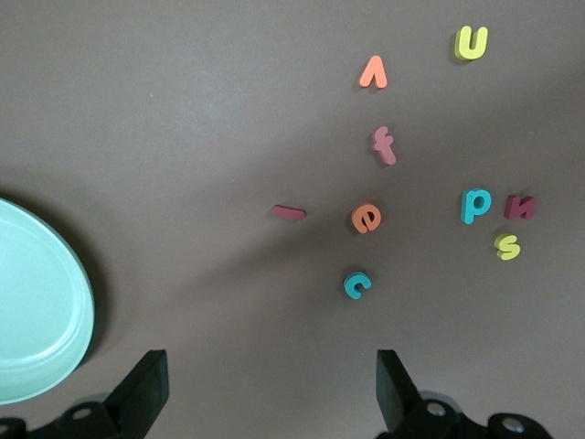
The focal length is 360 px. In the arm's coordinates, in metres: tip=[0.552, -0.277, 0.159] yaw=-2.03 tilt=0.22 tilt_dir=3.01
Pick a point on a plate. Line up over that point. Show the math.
Plate: at (46, 288)
Spot straight below the gripper: (270, 240)
Gap right in the image ≈ -0.198 m
Gap up in the image ≈ -0.032 m
Image right, in the arm's axes = (cos(yaw), sin(yaw)) = (cos(-2.03), sin(-2.03)) = (-0.443, -0.896)
Image up, in the arm's axes = (-sin(yaw), cos(yaw)) = (0.896, -0.443)
Move = gap right × image right + gap up × image up = -0.198 × (-0.443, -0.896) + (-0.032) × (0.896, -0.443) = (0.059, 0.192) m
New position = tip + move = (0.552, -0.277) + (0.059, 0.192) = (0.611, -0.085) m
Length of the move = √(0.059² + 0.192²) = 0.201 m
Already lined up (within 0.02 m)? 0.201 ≥ 0.02, so no
